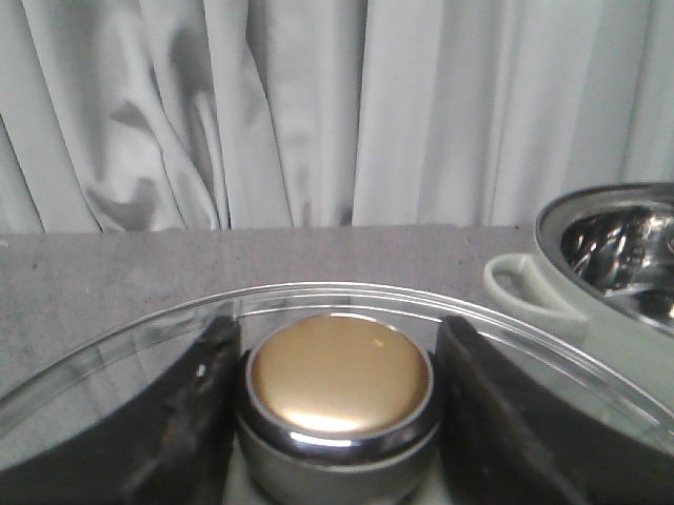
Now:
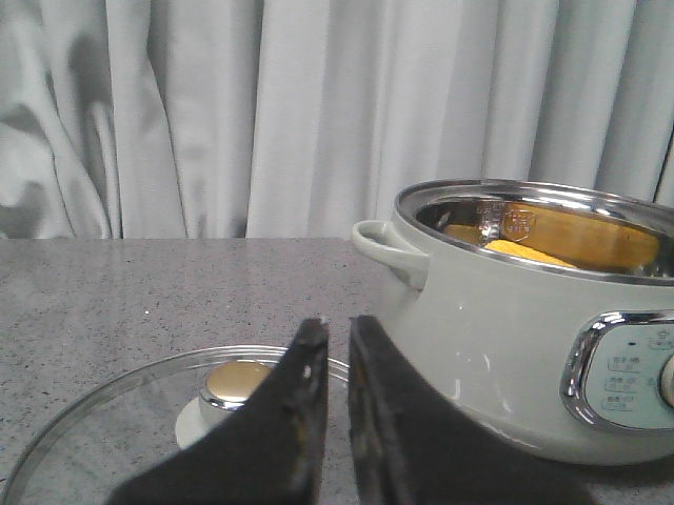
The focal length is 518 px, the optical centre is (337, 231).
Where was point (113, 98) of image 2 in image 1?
[215, 89]
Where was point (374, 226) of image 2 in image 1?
[509, 264]
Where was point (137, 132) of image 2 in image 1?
[240, 124]
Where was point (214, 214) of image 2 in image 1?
[318, 202]
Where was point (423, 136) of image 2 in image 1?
[554, 108]
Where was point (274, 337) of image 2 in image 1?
hidden
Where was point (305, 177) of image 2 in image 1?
[415, 161]
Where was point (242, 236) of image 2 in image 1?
[348, 223]
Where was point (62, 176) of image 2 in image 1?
[170, 169]
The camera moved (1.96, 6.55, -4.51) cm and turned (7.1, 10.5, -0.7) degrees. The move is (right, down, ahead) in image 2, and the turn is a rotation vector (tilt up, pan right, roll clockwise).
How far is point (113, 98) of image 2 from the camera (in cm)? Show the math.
Match in image 1: (215, 89)
Lens distortion: small
Without the rotation = (215, 89) rotated by (-7.1, -10.5, 0.7) degrees = (115, 148)
Disparity in y = 148 - 98 = 50 px
Pixels from centre = 148 - 231 = -83 px
Depth = (focal length * move down - pixels from centre * move ahead) / disparity = (518 * 6.55 - (-83) * (-4.51)) / 50 = (3392.9 - 374.33) / 50 = 3018.57 / 50 = 60.4 cm
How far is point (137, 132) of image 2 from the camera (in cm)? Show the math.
Match in image 1: (240, 124)
Lens distortion: small
Without the rotation = (240, 124) rotated by (-7.1, -10.5, 0.7) degrees = (141, 184)
Disparity in y = 184 - 132 = 52 px
Pixels from centre = 184 - 231 = -47 px
Depth = (focal length * move down - pixels from centre * move ahead) / disparity = (518 * 6.55 - (-47) * (-4.51)) / 52 = (3392.9 - 211.97) / 52 = 3180.93 / 52 = 61.2 cm
